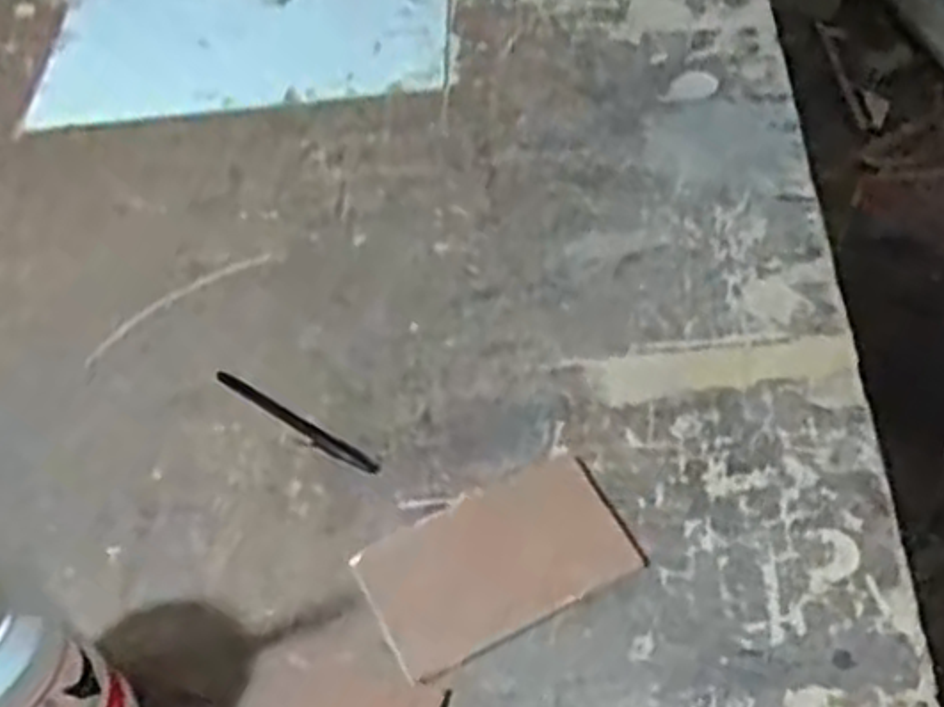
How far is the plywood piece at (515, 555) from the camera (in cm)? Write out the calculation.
Edge pixels: (379, 627), (610, 503)
True size parallel to the image plane ≈ 15.5 cm
Size in the image = √((610 - 379)² + (627 - 503)²) = 262 px
Focal length ≈ 1160 px
Distance = focal length · true size / size in the image = 1160 · 15.5 / 262 = 68.6 cm
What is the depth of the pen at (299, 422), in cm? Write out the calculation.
Edge pixels: (216, 377), (379, 473)
True size parallel to the image plane ≈ 12.5 cm
Size in the image = √((379 - 216)² + (473 - 377)²) = 189 px
Distance = focal length · true size / size in the image = 1160 · 12.5 / 189 = 76.7 cm
